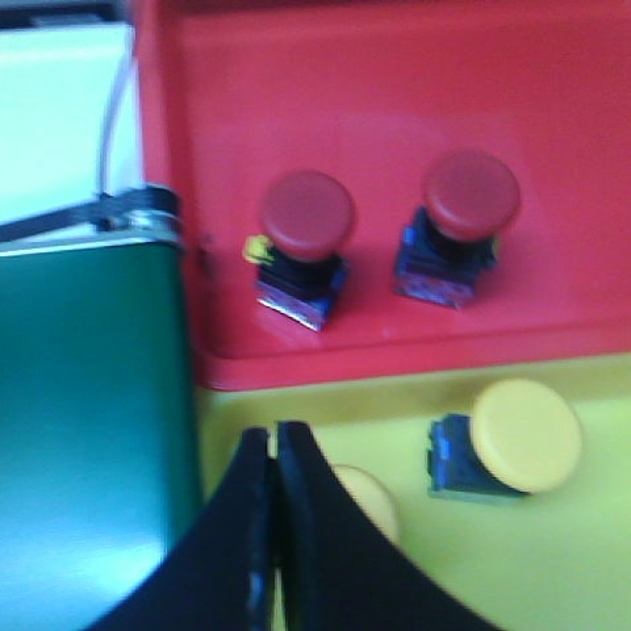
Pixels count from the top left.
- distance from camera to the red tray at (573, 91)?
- That's 37.7 cm.
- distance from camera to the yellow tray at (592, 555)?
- That's 27.7 cm.
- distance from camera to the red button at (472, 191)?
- That's 25.5 cm.
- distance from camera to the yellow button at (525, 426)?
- That's 22.0 cm.
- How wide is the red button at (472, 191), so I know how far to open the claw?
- Close to 3.7 cm.
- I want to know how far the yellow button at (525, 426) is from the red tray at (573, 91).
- They're about 24.3 cm apart.
